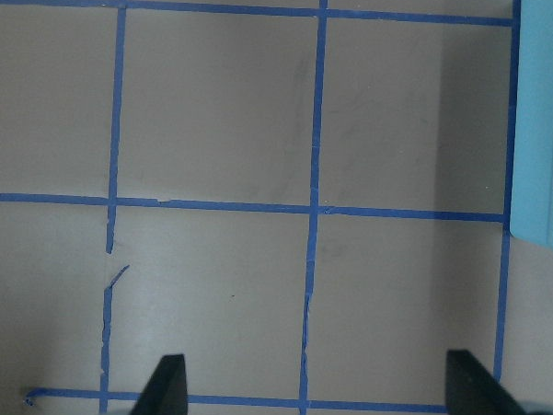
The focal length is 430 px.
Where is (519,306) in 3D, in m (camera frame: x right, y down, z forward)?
(0.302, 0.124, 0.527)

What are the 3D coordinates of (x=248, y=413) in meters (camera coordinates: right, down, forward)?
(-0.034, 0.256, 0.531)

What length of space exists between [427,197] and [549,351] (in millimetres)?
247

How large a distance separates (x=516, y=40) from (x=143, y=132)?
18.53 inches

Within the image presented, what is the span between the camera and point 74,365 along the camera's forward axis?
53.0 centimetres

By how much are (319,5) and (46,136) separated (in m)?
0.369

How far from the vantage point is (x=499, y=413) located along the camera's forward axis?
109mm

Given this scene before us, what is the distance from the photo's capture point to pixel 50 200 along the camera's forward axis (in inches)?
20.70

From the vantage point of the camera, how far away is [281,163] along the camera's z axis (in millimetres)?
524

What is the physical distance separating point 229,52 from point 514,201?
0.388 m

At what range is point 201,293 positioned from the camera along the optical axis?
0.528 m

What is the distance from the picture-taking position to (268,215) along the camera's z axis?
526mm

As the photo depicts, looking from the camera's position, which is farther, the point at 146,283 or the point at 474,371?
the point at 146,283

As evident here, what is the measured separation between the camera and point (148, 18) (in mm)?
521

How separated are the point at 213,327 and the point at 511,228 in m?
0.382

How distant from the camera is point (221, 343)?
529 mm

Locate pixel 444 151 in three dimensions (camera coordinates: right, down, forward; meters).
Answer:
(0.207, -0.069, 0.523)

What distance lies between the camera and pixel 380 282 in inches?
20.74

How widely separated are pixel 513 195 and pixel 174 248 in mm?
417

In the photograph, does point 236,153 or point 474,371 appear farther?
point 236,153

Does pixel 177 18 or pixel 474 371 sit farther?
pixel 177 18
